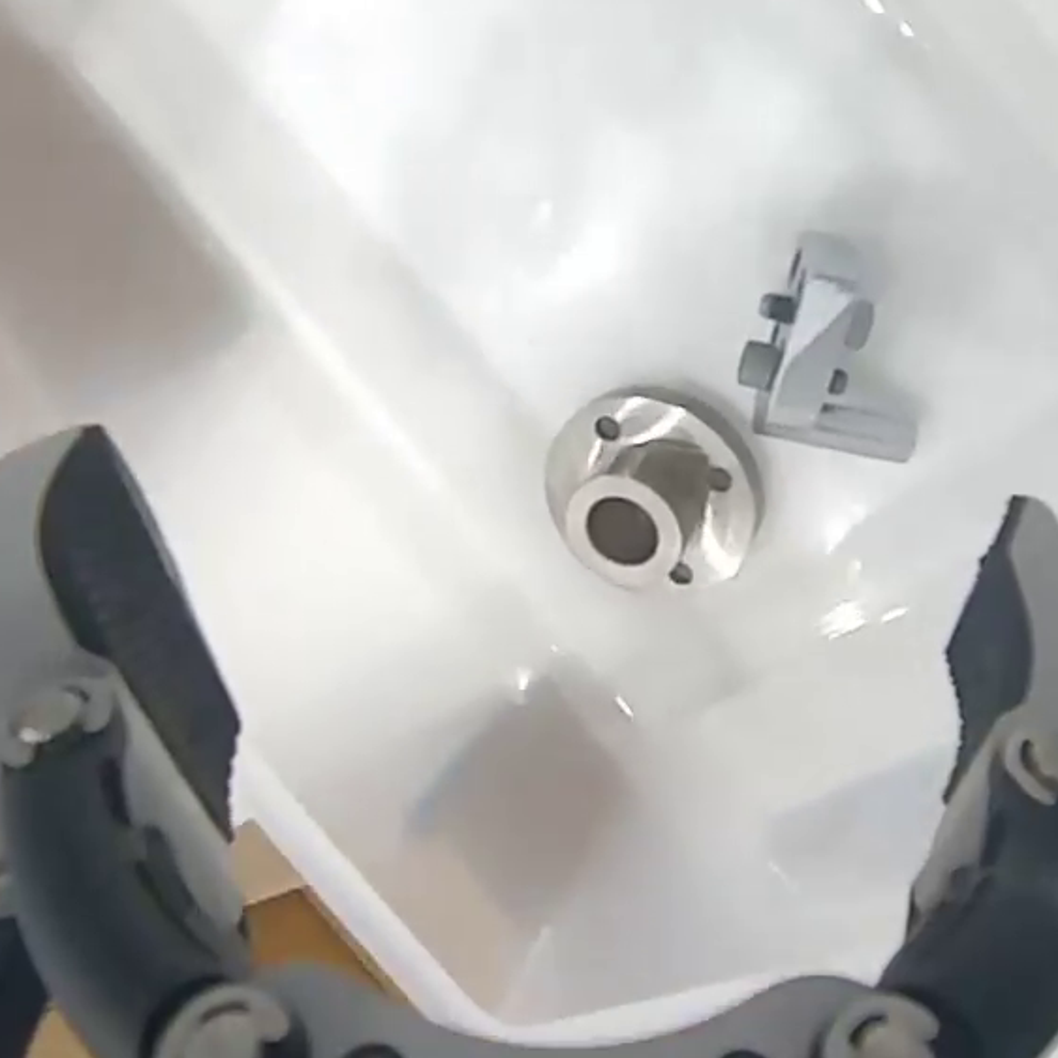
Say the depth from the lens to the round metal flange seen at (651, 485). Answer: 8.2 inches
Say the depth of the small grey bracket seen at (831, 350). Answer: 7.2 inches
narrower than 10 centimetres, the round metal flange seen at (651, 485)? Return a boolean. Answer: true
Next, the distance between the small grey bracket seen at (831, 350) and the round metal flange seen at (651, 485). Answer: 2.0 inches
